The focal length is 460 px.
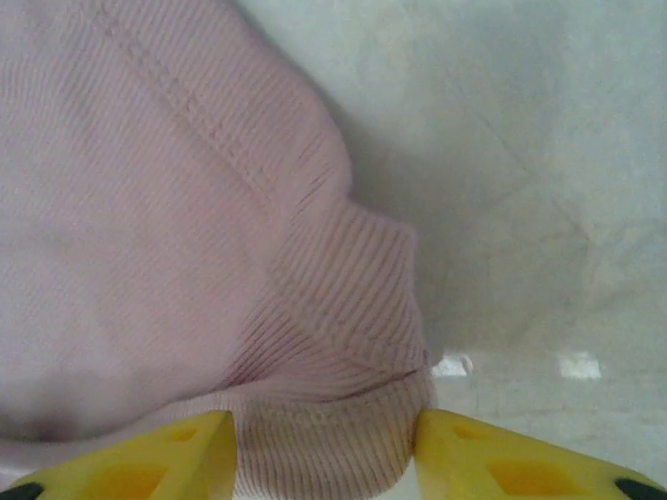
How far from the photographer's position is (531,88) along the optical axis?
87 mm

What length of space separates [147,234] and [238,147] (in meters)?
0.037

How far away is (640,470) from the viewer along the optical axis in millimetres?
106

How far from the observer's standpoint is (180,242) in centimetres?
11.7

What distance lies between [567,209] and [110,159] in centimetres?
10.6

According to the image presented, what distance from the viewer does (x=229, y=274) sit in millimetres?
114

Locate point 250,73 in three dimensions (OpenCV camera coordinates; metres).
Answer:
(-0.018, -0.038, 0.099)

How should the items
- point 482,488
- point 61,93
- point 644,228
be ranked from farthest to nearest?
point 61,93 → point 644,228 → point 482,488

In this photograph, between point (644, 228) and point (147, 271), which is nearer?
point (644, 228)

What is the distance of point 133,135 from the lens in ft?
0.367

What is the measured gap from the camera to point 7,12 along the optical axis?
111 mm

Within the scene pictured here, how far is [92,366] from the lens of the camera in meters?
0.138

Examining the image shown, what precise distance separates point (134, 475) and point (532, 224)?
0.086 metres

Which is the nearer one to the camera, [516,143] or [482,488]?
[482,488]

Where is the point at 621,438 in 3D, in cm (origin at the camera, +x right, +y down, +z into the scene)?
(6.5, 4.3, 10.5)

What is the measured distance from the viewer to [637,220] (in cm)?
9.0

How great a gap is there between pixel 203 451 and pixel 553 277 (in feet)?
0.249

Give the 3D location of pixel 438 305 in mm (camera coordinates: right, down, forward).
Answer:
(24, 13, 106)

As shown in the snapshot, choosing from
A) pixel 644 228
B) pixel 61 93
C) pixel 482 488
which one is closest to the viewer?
pixel 482 488

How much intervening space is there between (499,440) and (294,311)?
0.047m

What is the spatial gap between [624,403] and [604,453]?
0.015m

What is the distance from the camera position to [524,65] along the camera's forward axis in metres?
0.086

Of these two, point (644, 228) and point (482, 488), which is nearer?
point (482, 488)
